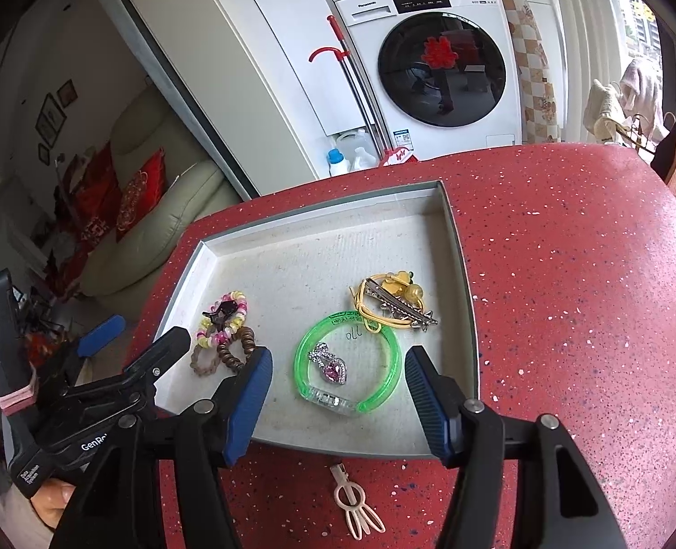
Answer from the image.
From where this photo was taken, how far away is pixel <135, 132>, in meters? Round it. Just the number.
1.09
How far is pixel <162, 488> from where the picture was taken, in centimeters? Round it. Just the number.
17
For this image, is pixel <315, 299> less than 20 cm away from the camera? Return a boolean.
False
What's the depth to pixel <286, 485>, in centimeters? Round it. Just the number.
15
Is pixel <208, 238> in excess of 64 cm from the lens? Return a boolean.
False
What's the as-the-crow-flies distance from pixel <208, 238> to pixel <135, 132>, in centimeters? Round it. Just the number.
145
